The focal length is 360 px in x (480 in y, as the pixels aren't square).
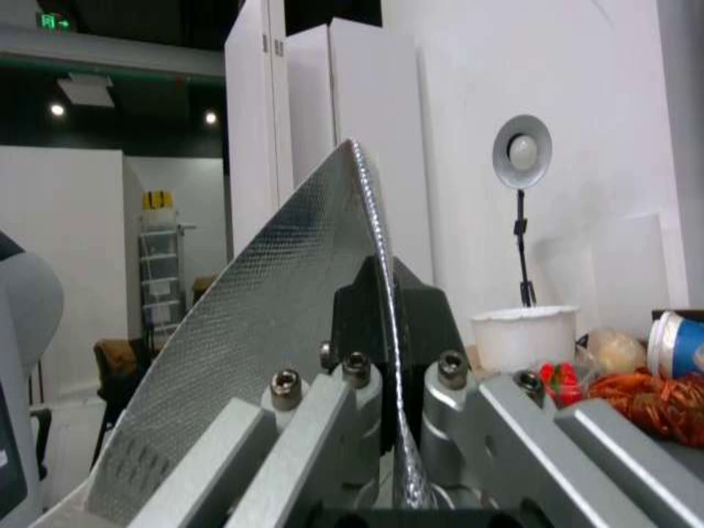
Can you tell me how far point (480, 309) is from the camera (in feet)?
4.313

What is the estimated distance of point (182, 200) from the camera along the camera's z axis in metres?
5.213

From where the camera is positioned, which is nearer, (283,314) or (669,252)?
(283,314)

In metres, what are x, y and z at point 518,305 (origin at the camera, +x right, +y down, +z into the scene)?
(0.528, 0.096, 1.152)

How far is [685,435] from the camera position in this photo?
14.64 inches

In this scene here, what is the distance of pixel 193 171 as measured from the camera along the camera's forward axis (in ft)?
17.272

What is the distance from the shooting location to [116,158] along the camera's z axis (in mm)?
3009

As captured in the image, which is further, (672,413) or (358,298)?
(672,413)

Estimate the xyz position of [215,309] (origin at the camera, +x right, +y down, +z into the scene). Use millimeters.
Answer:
(-69, 16, 177)

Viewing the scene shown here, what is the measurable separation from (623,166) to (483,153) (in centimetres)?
47.5

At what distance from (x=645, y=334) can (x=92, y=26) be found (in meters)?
4.749

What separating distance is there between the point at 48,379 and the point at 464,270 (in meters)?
3.095

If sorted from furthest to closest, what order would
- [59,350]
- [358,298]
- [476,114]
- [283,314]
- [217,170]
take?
[217,170] > [59,350] > [476,114] > [283,314] > [358,298]

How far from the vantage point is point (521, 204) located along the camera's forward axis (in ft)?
2.989

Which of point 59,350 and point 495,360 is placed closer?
point 495,360

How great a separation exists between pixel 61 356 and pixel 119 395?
3.289 ft

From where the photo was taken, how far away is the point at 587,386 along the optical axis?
479 mm

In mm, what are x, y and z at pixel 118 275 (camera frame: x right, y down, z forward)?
(-1953, 59, 2932)

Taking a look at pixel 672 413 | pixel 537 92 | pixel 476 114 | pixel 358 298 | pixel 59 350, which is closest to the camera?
pixel 358 298

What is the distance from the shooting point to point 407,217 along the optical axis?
151.9 cm

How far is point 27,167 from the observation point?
107.87 inches

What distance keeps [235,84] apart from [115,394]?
5.479 ft

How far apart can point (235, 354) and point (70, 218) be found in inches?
136.41
